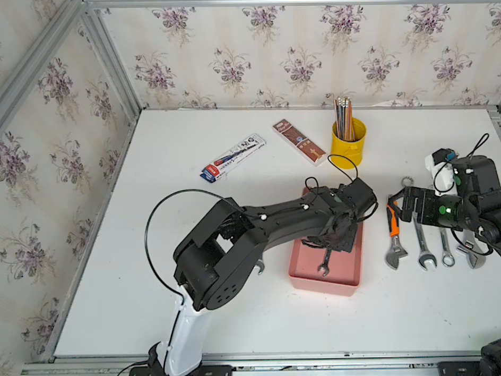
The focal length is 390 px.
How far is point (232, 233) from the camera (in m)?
0.563
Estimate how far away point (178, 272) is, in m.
0.541
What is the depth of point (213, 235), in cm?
52.5
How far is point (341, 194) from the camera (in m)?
0.768
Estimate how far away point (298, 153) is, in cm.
111.5
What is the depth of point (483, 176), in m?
0.613
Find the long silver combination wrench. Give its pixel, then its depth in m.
(427, 255), 0.918 m
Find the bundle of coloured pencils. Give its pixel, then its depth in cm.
(346, 129), 103.3 cm
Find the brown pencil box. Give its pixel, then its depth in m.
(315, 154), 1.101 m
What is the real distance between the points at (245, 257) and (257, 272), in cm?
41.7
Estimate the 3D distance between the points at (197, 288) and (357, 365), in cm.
43.6
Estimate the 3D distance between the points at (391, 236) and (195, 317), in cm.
54.2
